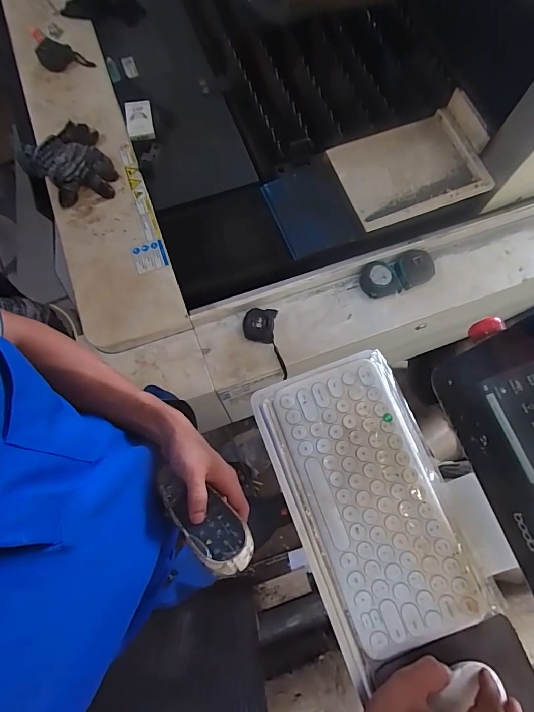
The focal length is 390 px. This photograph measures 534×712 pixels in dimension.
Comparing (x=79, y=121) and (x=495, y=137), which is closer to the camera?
(x=495, y=137)

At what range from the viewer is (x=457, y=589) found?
389 mm

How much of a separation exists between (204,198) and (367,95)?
590mm

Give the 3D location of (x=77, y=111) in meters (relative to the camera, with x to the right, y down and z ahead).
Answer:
(-0.450, -0.579, 0.918)

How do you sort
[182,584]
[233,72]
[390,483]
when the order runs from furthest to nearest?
1. [233,72]
2. [182,584]
3. [390,483]

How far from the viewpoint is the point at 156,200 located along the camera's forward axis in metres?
0.887

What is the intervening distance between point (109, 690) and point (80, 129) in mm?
1606

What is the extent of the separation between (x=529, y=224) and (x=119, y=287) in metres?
0.970

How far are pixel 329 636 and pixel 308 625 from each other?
71mm

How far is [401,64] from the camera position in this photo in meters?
1.068

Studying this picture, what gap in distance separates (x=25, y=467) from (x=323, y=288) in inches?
27.72

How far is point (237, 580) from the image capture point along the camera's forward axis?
4.622 feet

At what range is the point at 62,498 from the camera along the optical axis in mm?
297

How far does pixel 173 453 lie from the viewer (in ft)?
1.489

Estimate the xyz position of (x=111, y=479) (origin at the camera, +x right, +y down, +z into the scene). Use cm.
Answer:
(-15.4, 12.3, 38.5)

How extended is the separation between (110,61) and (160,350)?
772 mm

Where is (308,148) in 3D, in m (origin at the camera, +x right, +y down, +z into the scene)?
(0.101, -0.504, 0.943)

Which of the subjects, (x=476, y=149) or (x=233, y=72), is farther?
(x=233, y=72)

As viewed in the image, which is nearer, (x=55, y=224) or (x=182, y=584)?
(x=182, y=584)

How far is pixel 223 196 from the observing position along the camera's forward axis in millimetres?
913

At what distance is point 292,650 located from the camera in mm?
1253

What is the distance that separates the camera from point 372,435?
1.425ft

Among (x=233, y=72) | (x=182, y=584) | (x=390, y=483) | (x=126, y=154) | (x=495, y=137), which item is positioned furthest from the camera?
(x=233, y=72)
